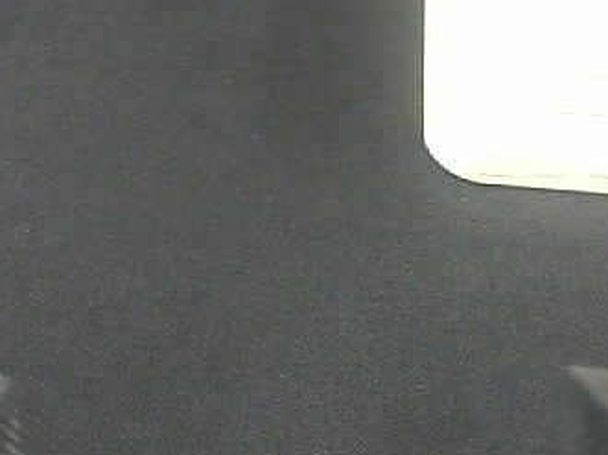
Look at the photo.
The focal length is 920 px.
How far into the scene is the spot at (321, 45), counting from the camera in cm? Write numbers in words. Fifty-three centimetres.
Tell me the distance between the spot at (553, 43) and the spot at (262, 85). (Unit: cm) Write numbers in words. Eighteen centimetres.
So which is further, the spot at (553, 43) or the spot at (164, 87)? The spot at (164, 87).
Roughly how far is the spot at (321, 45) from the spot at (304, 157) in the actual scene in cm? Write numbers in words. Nine centimetres.
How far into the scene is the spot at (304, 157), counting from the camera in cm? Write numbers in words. Forty-seven centimetres.
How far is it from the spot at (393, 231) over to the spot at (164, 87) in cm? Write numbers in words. Fifteen centimetres.
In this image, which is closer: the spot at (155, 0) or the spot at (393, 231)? The spot at (393, 231).
